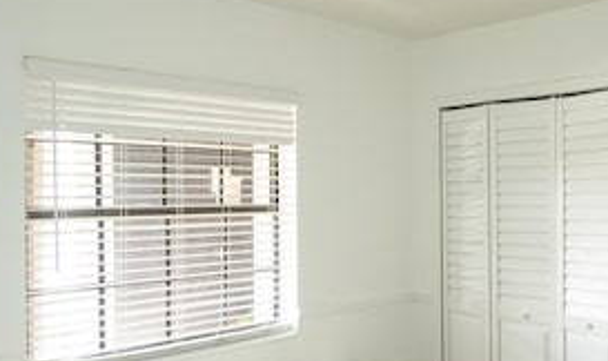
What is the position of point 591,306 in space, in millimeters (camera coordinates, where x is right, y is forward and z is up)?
(1388, 3105, -607)

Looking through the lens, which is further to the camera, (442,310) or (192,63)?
(442,310)

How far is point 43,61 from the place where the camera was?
260 centimetres

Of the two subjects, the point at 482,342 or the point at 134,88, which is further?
the point at 482,342

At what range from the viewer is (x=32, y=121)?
8.49ft

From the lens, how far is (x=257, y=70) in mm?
3231

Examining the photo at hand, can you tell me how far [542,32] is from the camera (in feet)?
11.1

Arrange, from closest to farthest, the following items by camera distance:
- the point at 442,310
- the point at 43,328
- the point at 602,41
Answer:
the point at 43,328 → the point at 602,41 → the point at 442,310

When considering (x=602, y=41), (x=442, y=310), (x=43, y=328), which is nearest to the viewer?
(x=43, y=328)

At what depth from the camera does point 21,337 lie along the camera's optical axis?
2494 millimetres

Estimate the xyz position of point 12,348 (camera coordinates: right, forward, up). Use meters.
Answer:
(-1.04, 2.47, -0.61)

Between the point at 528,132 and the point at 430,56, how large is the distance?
31.2 inches

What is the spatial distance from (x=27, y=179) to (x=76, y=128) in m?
0.26

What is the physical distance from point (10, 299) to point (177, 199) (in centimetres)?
79

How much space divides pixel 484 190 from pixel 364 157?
2.22 ft

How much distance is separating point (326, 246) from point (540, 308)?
115 centimetres

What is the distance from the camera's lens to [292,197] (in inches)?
132

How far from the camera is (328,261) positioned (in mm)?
3466

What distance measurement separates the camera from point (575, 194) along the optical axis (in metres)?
3.19

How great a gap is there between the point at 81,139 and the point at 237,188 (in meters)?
0.77

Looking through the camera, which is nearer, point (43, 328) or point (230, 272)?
point (43, 328)

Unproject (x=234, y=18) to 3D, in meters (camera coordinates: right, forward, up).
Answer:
(-0.30, 3.17, 0.72)

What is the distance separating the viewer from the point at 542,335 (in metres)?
3.31
